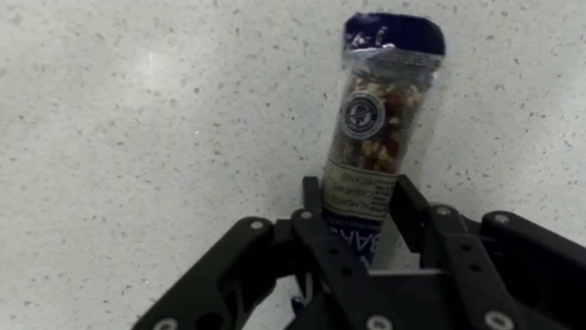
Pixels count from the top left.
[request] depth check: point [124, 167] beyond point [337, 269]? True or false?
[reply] True.
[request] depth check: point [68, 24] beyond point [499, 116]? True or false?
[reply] False.
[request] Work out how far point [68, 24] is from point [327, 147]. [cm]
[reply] ~12.1 cm.
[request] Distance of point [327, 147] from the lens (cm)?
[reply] ~16.4 cm.
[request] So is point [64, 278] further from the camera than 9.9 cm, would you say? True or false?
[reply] True.
